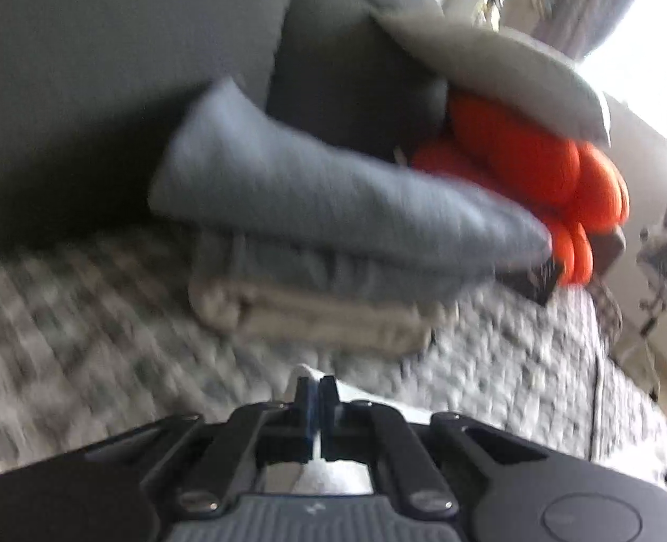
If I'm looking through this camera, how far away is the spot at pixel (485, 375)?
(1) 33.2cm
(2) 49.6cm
1
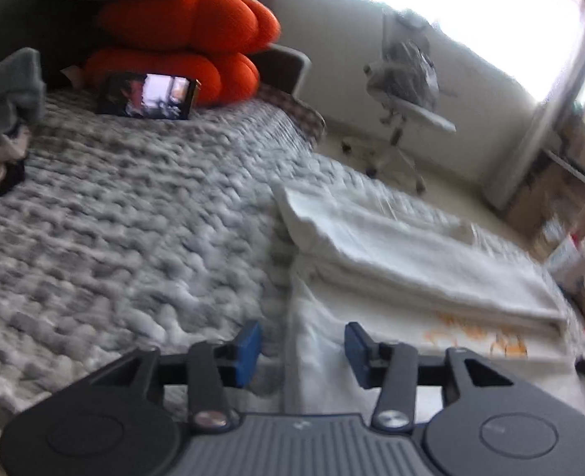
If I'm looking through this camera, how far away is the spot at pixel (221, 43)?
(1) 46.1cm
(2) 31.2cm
1
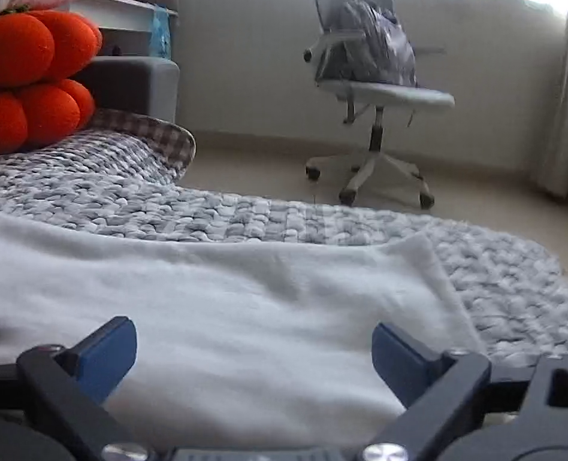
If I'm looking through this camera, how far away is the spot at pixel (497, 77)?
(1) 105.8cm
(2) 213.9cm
2
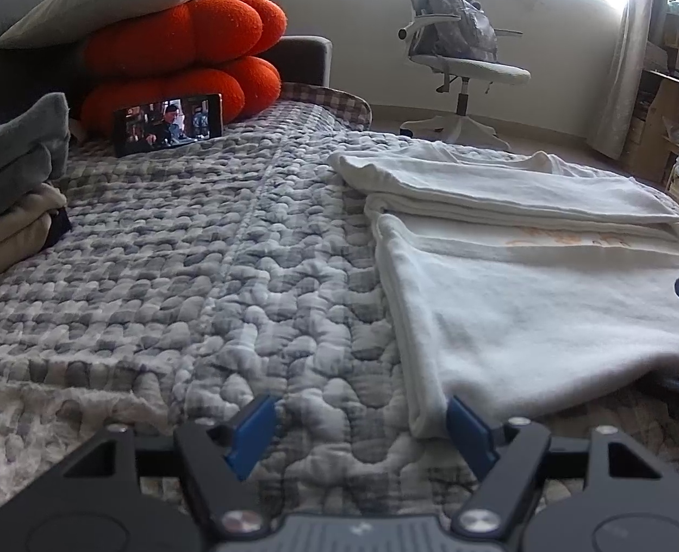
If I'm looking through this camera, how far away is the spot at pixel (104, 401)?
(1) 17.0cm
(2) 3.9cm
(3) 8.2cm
1
